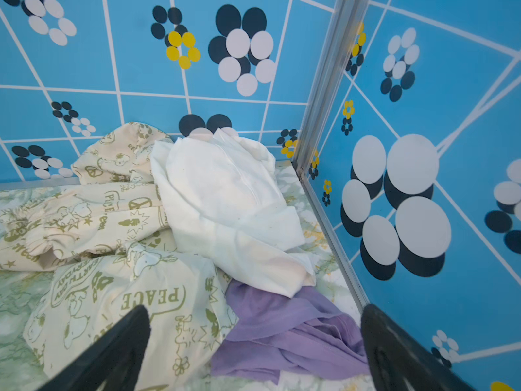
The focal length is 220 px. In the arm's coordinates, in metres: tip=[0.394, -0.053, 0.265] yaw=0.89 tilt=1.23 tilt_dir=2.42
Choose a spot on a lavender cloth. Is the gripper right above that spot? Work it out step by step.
Lavender cloth: at (290, 336)
Spot straight below the gripper: (226, 378)
Error right in the image ≈ 0.078 m
Error up in the image ≈ 0.037 m
Image right, in the arm's axes = (cos(yaw), sin(yaw)) = (cos(0.89), sin(0.89)) = (0.629, 0.777)
Image up, in the arm's axes = (-sin(yaw), cos(yaw)) = (-0.777, 0.629)
Move = error right × image right + error up × image up = 0.078 × (0.629, 0.777) + 0.037 × (-0.777, 0.629) = (0.020, 0.084) m
New position = tip + move = (0.394, -0.053) + (0.020, 0.084) = (0.414, 0.031) m
Length of the move = √(0.020² + 0.084²) = 0.086 m
Lined up (within 0.02 m)? 0.086 ≥ 0.02, so no
